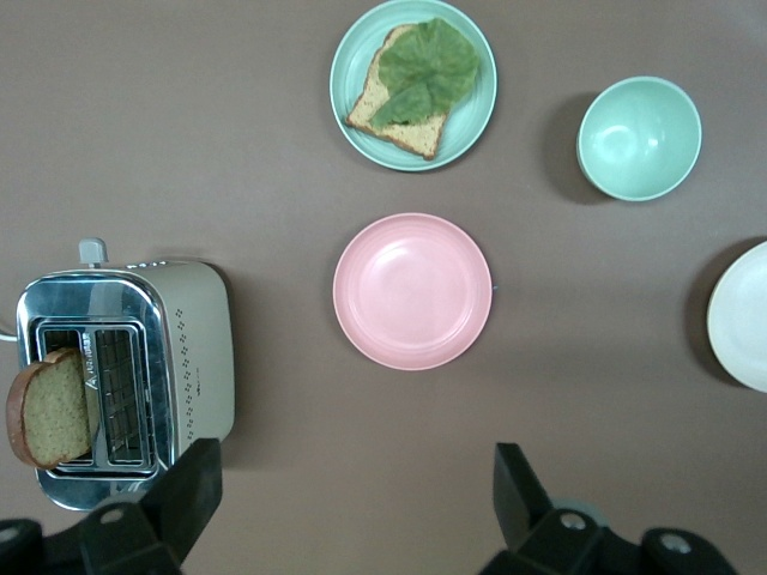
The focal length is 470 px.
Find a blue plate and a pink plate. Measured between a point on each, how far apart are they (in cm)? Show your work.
Blue plate: pixel (470, 116), depth: about 56.5 cm
Pink plate: pixel (411, 284), depth: about 60.4 cm
Difference in the image plane: about 21.6 cm
Depth difference = 60.4 - 56.5 = 3.9 cm
Distance = sqrt(difference in the image plane^2 + depth difference^2) = sqrt(21.6^2 + 3.9^2) = 21.9 cm
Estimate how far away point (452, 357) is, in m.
0.60
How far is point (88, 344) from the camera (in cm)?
45.7
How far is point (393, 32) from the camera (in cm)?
54.8
